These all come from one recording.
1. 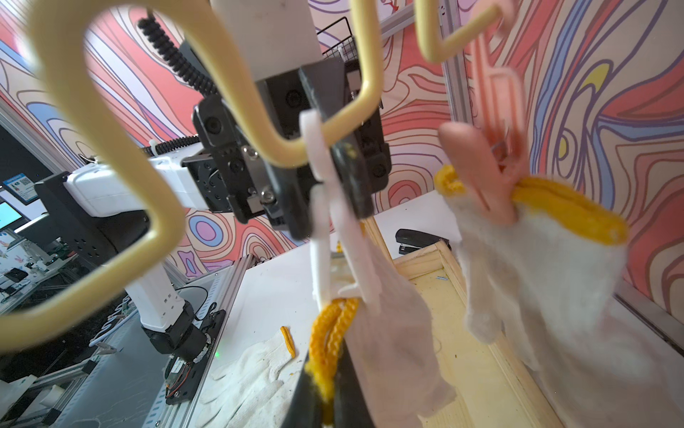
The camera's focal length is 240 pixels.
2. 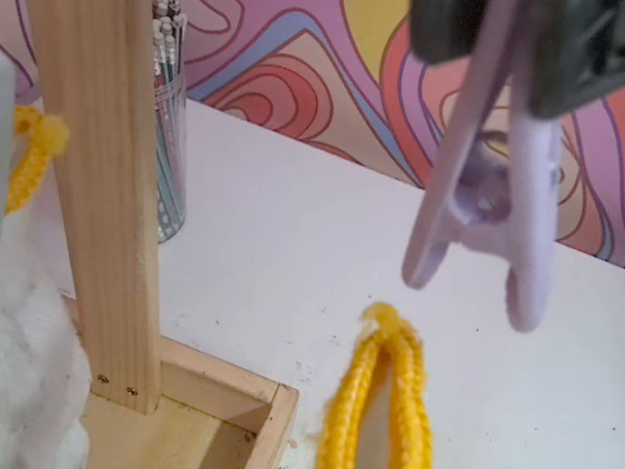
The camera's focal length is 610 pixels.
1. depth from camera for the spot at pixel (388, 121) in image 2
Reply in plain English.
It's about 0.685 metres away.
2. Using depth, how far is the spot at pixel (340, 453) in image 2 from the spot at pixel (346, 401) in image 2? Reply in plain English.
Roughly 0.008 metres.
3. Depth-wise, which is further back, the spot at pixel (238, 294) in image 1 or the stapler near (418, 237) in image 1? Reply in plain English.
The spot at pixel (238, 294) in image 1 is the more distant one.
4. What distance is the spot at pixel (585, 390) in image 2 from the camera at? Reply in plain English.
Depth: 0.510 metres.
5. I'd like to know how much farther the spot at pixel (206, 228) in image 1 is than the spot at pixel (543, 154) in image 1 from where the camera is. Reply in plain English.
0.368 metres behind.
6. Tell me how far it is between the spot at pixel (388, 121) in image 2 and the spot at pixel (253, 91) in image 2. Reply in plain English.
It's about 0.165 metres.
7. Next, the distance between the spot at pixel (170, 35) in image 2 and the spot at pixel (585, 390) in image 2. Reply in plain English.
It comes to 0.429 metres.
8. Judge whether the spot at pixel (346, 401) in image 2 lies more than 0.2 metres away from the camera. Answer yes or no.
No
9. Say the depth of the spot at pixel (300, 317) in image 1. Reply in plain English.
That's 0.520 metres.
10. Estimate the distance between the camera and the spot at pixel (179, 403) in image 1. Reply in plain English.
Depth: 0.493 metres.
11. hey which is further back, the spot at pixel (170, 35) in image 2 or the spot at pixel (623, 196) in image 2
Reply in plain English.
The more distant is the spot at pixel (623, 196) in image 2.
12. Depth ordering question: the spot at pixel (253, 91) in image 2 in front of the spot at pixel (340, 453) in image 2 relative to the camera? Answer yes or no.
No
